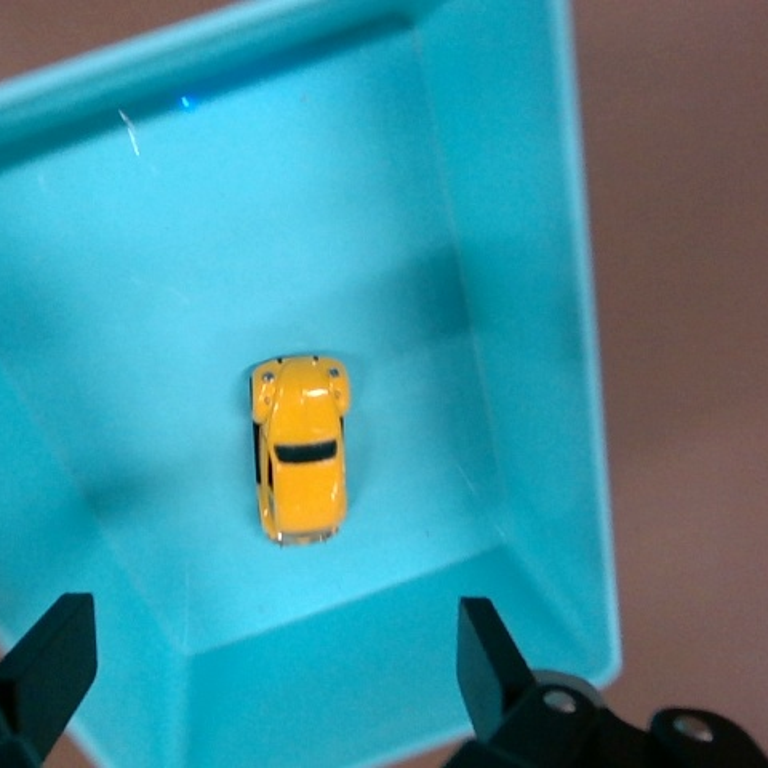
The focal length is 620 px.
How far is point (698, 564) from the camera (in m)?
0.447
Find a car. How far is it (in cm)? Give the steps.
Pixel: (300, 392)
Edges: (255, 452), (343, 447)
Span in pixels = √((343 - 255)² + (452 - 447)²) = 88 px
Physical span ≈ 4.4 cm
Distance from the camera = focal length · physical span / span in pixels = 620 · 4.4 / 88 = 31.0 cm
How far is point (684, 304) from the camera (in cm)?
34.8
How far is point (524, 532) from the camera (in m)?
0.365
